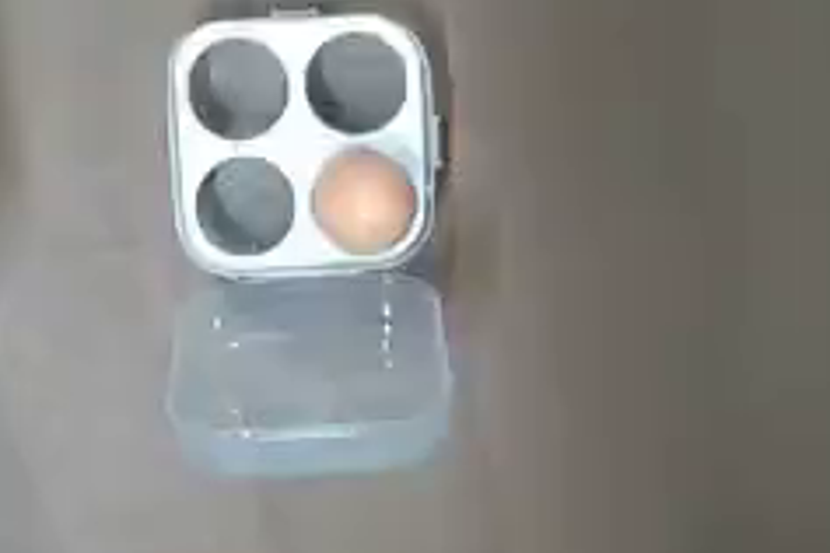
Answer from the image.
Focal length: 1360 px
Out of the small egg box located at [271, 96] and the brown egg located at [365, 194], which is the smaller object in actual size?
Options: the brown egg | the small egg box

the brown egg

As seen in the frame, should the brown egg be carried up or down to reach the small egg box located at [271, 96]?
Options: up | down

up

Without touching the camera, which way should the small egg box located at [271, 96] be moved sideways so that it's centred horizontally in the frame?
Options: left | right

right

